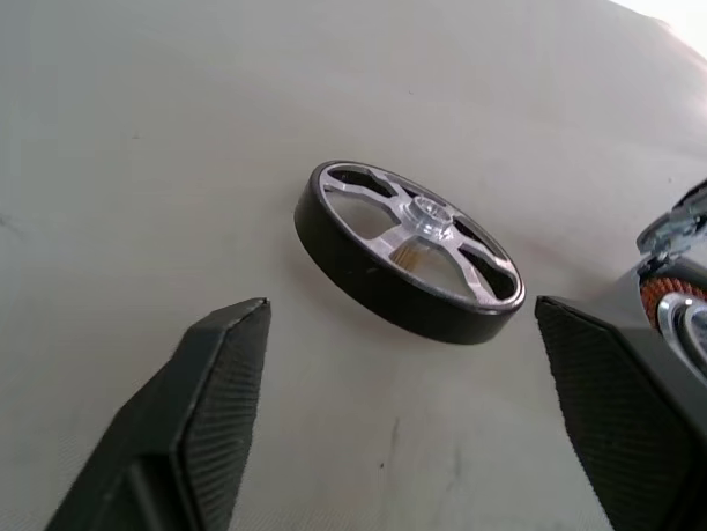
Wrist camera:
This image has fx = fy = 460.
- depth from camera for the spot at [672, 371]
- roughly 2.5 in
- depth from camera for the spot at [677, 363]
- roughly 2.6 in
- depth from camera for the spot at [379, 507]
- roughly 4.8 in
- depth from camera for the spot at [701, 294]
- roughly 8.2 in
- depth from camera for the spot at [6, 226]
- roughly 5.1 in
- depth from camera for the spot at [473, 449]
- roughly 5.6 in
